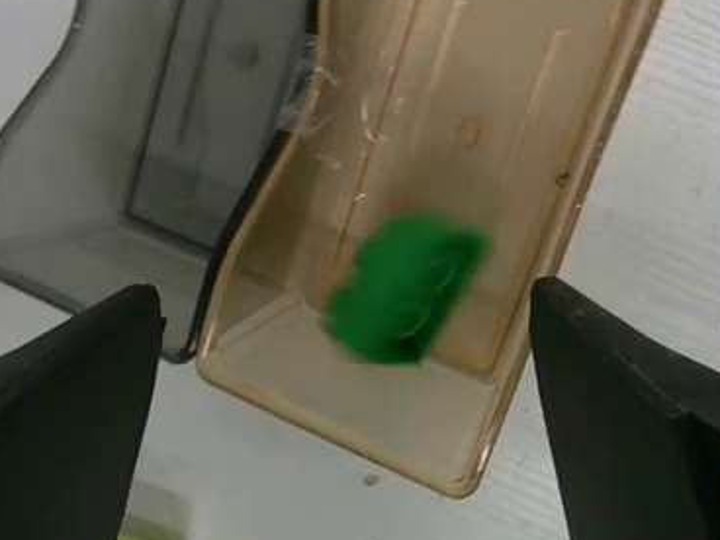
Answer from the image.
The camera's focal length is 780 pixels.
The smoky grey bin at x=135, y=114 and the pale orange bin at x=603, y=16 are 160 mm apart.
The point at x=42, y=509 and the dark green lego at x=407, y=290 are 130 mm apart.
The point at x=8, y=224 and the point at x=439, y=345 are 138 mm apart.
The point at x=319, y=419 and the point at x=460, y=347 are 66 mm apart.
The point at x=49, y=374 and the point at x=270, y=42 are 176 mm apart.
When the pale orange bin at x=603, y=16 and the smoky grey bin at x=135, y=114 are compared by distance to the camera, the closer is the pale orange bin.
